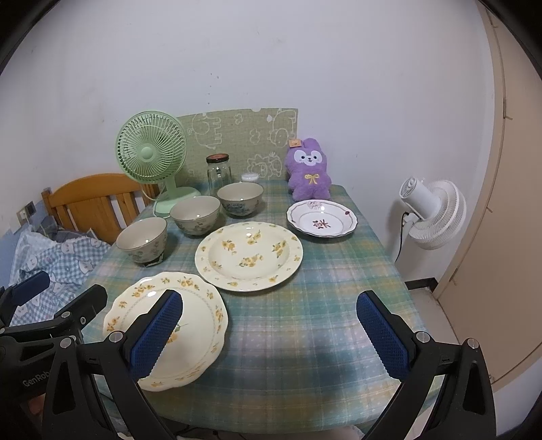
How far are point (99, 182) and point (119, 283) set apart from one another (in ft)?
2.17

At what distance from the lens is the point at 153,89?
53.7 centimetres

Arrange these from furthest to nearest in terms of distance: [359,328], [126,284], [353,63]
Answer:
[353,63], [126,284], [359,328]

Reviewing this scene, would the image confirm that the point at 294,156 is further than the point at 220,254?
Yes

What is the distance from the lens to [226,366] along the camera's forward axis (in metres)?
0.24

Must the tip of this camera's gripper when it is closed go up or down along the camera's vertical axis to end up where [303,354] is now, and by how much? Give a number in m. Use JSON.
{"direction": "down", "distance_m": 0.133}

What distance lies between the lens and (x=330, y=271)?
1.257 ft

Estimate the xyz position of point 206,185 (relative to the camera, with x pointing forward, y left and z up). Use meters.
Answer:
(0.749, 0.236, 0.174)

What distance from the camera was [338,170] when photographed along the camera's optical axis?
0.72 meters

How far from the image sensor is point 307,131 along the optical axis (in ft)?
2.13

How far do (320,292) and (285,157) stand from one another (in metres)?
0.52

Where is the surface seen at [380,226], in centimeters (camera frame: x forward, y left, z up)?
(86.1, -50.7, 2.4)

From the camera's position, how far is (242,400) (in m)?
0.20

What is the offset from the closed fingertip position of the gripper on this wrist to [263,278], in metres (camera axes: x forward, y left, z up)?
(0.201, 0.010, -0.038)

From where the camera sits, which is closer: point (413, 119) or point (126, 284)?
point (126, 284)

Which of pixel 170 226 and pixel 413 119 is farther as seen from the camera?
pixel 413 119

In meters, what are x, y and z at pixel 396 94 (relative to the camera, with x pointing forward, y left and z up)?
(0.537, -0.466, 0.506)

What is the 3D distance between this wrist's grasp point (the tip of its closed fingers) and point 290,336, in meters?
0.19

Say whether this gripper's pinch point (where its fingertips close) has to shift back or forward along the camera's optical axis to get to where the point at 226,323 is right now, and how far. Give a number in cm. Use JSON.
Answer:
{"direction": "forward", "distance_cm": 12.9}

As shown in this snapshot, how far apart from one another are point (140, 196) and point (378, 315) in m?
0.94

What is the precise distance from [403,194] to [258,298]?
623 millimetres

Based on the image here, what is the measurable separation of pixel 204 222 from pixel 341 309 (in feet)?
1.07

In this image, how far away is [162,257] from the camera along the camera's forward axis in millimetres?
426

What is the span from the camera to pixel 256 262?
0.40m

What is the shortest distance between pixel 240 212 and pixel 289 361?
0.38m

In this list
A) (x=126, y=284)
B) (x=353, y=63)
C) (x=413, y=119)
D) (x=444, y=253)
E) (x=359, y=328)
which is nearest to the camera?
(x=359, y=328)

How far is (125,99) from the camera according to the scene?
1.764ft
